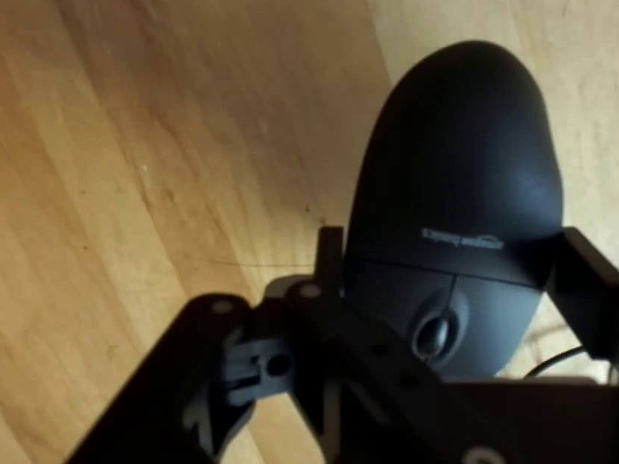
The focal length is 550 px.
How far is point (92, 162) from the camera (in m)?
0.226
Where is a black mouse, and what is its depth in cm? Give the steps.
Pixel: (454, 228)
Endpoints: (358, 182), (559, 232)
Apparent size = √((559 - 358)² + (232 - 182)²) = 207 px
Physical size ≈ 5.7 cm
Depth = focal length × physical size / apparent size = 550 × 5.7 / 207 = 15.1 cm
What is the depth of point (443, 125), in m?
0.143
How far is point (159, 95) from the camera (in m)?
0.214
